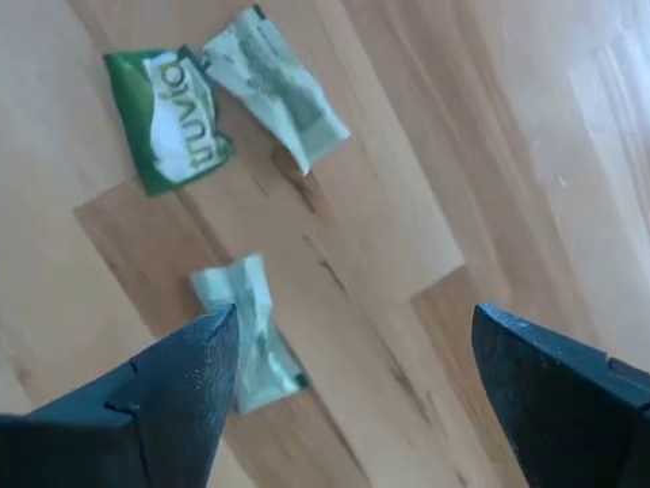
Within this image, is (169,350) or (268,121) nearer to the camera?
(169,350)

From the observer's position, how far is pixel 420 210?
19.6cm

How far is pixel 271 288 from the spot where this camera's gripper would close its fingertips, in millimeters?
79

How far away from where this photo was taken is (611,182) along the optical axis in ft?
0.722

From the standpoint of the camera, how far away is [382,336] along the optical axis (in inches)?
7.74

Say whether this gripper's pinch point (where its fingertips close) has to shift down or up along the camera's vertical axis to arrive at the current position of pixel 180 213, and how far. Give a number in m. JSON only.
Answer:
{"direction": "up", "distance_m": 0.031}

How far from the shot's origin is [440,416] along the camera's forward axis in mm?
208

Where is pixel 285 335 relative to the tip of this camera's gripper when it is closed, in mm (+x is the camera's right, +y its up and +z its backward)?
(-26, -19, -76)

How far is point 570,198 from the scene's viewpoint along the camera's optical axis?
0.215 metres

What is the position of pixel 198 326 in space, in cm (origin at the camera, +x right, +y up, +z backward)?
(-2.7, -1.7, -9.2)

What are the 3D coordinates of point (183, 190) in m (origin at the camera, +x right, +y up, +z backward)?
(-0.055, 0.021, -0.170)

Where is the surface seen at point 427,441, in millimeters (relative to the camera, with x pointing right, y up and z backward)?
(48, -93, -207)

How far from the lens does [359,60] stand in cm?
18.3

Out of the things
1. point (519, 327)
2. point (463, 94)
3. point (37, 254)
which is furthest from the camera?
point (463, 94)

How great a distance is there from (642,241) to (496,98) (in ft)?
0.366

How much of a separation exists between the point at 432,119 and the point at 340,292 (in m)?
0.085

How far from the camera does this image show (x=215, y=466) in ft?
0.599

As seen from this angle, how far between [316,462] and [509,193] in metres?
0.151

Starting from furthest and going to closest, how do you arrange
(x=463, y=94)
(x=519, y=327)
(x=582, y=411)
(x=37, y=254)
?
1. (x=463, y=94)
2. (x=37, y=254)
3. (x=519, y=327)
4. (x=582, y=411)

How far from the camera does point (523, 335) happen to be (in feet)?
0.283

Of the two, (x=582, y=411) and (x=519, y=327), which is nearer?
(x=582, y=411)

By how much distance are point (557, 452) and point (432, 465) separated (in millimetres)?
150

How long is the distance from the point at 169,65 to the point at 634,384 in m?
0.163

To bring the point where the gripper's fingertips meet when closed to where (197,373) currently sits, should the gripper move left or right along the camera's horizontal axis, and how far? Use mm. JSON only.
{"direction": "left", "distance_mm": 32}

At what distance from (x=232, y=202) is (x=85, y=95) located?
0.213 feet

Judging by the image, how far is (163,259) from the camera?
170 millimetres

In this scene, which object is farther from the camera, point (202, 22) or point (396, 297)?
point (396, 297)
